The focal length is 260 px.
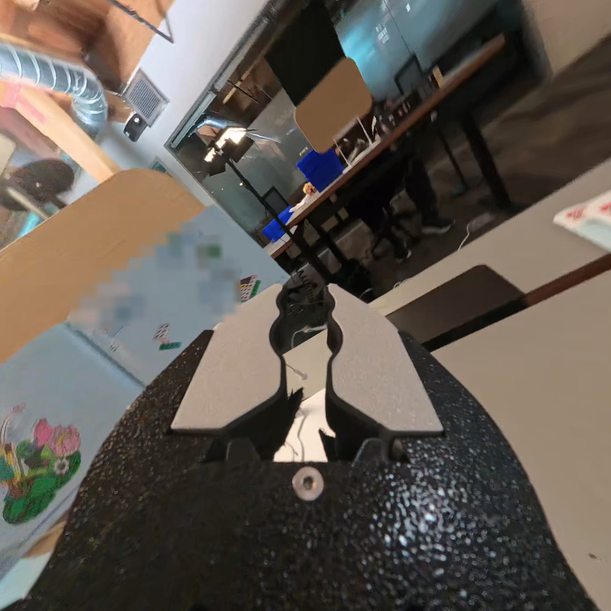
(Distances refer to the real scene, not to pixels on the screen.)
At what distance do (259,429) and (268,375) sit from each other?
0.048ft

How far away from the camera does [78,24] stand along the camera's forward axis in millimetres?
2540

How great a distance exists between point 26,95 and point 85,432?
126.87 inches

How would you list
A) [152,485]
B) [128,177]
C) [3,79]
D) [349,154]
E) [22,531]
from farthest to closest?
[3,79] > [349,154] > [128,177] > [22,531] > [152,485]

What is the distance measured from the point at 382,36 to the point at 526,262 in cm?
369.8

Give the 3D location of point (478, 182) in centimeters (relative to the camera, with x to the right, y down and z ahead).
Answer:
(145.3, -103.3, 215.8)

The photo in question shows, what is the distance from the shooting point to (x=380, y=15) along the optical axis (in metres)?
2.615

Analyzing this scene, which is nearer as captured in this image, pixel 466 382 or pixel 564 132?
pixel 466 382

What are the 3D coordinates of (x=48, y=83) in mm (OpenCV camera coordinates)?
(-1883, -1626, 1876)

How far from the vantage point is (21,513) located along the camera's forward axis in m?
0.210

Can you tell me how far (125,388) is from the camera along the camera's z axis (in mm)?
243

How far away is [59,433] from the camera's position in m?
0.223

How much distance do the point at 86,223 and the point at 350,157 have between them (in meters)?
1.453

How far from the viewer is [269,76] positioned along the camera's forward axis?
313.2cm

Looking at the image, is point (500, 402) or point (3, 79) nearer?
point (500, 402)

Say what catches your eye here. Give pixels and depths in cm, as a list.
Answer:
- instruction booklet (99, 363): 24.1 cm

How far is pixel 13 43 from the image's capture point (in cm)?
163.3

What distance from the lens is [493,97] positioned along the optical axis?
2.921 m
